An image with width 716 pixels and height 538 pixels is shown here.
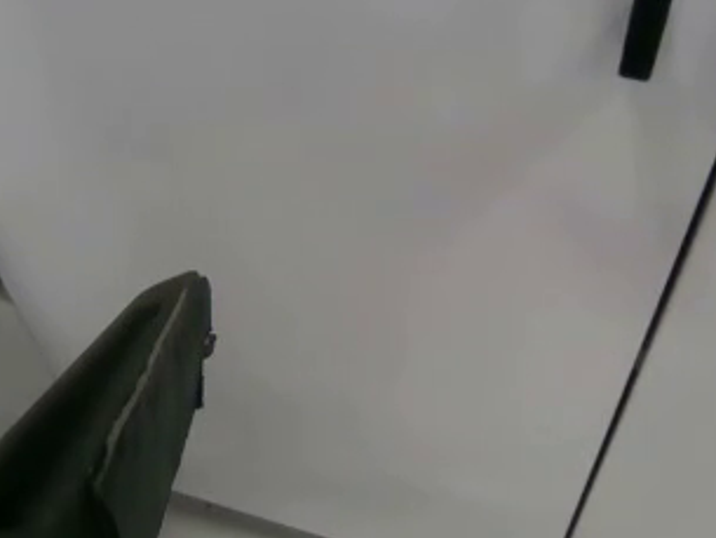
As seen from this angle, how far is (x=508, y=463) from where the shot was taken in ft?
1.543

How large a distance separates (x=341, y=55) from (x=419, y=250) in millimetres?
103

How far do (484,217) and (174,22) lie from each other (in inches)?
6.05

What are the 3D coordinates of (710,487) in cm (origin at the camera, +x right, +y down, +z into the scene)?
(20.2, 12.5, 41.4)

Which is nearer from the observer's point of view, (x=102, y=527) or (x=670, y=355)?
(x=102, y=527)

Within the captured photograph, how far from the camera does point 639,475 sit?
1.413ft

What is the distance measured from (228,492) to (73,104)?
37.1 cm

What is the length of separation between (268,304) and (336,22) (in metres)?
0.187

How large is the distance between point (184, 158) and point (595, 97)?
201 mm

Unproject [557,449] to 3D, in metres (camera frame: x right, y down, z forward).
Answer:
(0.119, 0.108, 0.443)

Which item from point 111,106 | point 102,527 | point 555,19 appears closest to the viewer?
point 102,527

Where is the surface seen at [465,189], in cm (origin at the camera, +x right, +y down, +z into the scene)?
(4.8, -3.5, 34.0)

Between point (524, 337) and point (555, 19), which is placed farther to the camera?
point (524, 337)

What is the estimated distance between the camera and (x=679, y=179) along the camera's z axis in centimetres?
29.7

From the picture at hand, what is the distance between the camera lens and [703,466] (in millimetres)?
404

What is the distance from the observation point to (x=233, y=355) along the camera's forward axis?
49.9cm

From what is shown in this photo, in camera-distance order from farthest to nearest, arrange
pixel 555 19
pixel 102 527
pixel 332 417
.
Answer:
pixel 332 417, pixel 555 19, pixel 102 527

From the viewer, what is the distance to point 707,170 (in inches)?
11.37

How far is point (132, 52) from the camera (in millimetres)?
355

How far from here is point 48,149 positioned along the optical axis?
0.419 m

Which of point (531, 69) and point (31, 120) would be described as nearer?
point (531, 69)

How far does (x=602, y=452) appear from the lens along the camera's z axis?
0.428m

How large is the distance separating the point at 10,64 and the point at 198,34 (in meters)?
0.108
